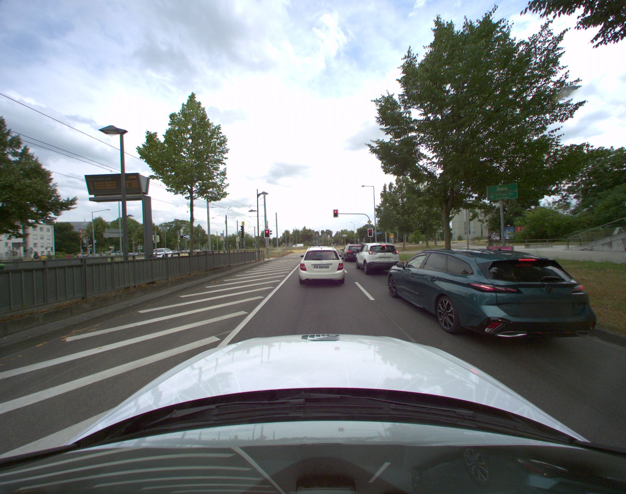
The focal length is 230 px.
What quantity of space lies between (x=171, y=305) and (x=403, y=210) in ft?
111

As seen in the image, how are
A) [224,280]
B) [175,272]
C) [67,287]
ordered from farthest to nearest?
[224,280] → [175,272] → [67,287]

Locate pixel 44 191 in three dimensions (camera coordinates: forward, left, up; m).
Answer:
(21.70, 25.27, 4.99)

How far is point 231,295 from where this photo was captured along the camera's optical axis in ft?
24.0

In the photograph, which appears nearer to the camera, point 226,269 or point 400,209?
point 226,269

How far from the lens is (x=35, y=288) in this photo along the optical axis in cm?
435

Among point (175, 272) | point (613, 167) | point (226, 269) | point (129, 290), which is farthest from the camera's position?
point (613, 167)

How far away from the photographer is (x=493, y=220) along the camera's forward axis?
2200 inches

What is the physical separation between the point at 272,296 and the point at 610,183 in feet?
219

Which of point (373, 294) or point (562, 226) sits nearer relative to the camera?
point (373, 294)

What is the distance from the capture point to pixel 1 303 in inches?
153

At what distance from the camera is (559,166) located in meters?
7.15

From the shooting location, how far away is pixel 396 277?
21.3 ft

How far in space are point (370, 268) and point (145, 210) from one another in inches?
365

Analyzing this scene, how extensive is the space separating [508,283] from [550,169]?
6.83m

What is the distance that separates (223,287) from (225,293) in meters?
1.05

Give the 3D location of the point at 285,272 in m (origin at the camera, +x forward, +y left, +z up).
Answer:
(12.87, 1.75, -1.47)

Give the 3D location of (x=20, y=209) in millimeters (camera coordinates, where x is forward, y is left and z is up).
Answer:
(21585, 27348, 3303)

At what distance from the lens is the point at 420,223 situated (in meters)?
39.2

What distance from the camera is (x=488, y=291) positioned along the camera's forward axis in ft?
11.1

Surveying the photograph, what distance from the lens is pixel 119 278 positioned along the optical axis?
6189mm

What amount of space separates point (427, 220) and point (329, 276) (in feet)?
126
